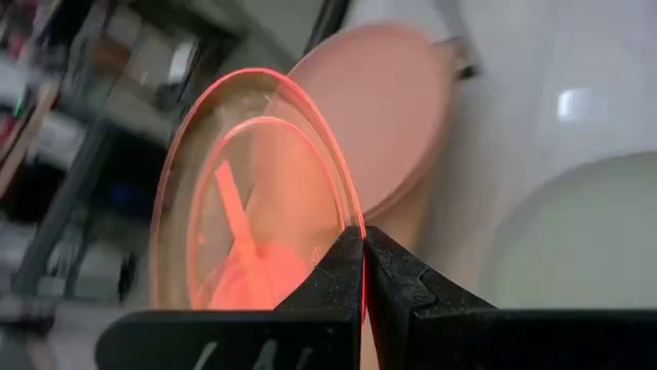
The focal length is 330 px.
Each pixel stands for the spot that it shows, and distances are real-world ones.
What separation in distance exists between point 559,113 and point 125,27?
10.624 ft

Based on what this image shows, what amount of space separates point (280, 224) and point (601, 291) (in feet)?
0.670

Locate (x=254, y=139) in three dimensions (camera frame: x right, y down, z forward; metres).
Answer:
(-0.040, -0.025, 0.171)

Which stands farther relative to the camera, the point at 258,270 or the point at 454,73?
the point at 454,73

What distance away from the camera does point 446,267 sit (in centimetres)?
26.9

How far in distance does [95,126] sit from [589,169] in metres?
2.434

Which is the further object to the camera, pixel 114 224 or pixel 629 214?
pixel 114 224

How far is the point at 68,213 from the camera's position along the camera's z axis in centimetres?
204.5

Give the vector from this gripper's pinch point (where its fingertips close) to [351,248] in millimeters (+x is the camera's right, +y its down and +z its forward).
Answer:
(-5, -4, -22)

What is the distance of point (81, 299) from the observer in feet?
7.498

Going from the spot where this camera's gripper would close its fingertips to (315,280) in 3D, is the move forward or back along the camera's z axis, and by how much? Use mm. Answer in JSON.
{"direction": "back", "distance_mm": 41}

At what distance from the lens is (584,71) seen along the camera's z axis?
263 mm

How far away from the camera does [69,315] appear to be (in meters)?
2.627

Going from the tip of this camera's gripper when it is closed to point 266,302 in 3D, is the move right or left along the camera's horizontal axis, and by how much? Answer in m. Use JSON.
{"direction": "left", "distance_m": 0.040}

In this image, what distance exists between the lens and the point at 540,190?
0.764ft

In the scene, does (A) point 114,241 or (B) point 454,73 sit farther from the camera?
(A) point 114,241

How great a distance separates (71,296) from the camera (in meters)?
2.281

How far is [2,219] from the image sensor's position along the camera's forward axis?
6.921ft

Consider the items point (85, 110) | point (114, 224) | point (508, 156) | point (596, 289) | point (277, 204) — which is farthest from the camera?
point (114, 224)

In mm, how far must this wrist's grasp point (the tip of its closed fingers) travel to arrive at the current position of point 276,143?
75

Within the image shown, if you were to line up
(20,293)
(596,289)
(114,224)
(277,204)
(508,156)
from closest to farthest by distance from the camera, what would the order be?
(277,204) < (596,289) < (508,156) < (20,293) < (114,224)

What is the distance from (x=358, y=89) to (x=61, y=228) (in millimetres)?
2455

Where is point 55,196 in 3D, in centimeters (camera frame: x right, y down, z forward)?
(-172.2, 5.1, 205.8)

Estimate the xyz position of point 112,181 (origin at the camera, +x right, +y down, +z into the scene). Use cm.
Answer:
(-134.7, -4.5, 203.0)

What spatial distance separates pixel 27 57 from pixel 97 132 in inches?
32.72

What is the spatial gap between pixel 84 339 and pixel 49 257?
2.275ft

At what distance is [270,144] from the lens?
0.164 meters
